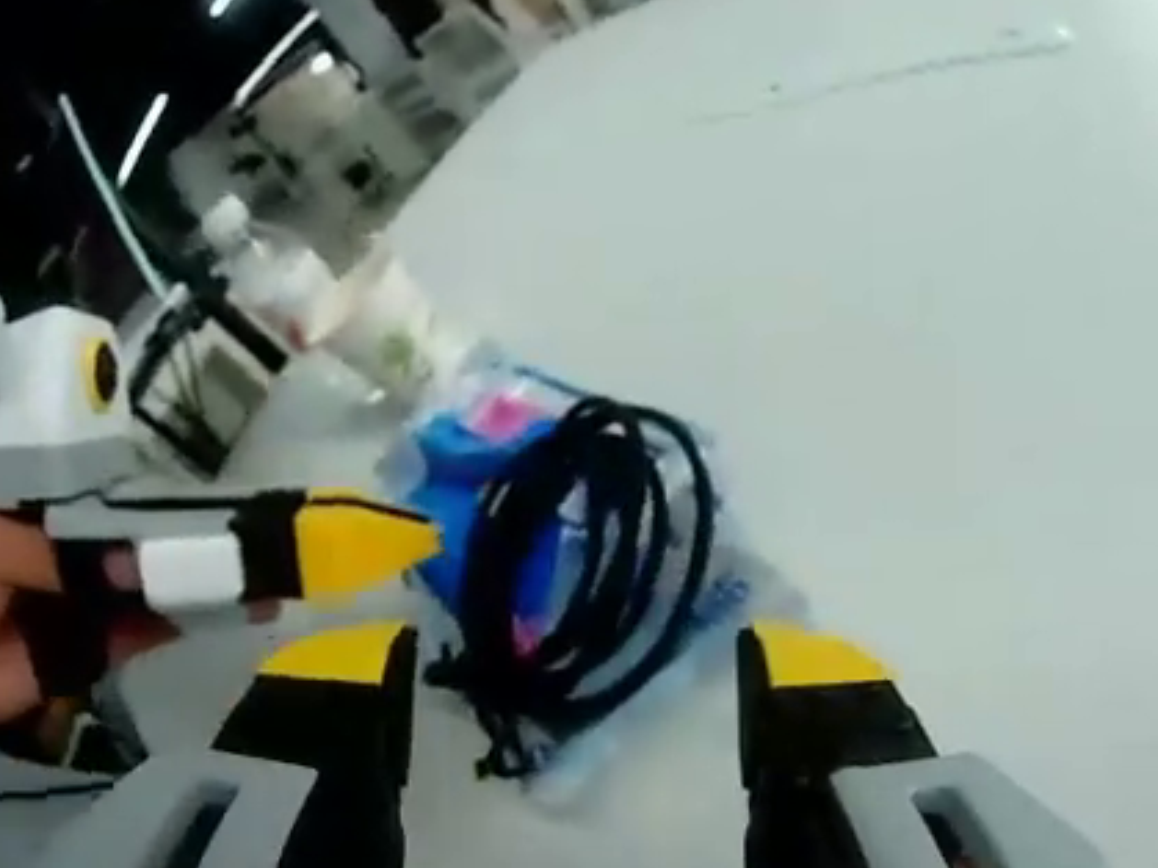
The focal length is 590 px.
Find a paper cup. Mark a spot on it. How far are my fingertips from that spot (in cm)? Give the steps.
Where the fingertips would meet: at (607, 588), depth ≈ 12.8 cm
Paper cup: at (377, 324), depth ≈ 32.1 cm
Forward = object depth − fingertip depth = 32.1 − 12.8 = 19.3 cm
Right of the fingertips ≈ -11.4 cm
Down from the fingertips ≈ -7.0 cm
Distance = √(forward² + right² + down²) = √(19.3² + (-11.4)² + (-7.0)²) = 23.5 cm
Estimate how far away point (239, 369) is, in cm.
172.1
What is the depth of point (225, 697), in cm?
27.2
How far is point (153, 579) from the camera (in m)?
0.13
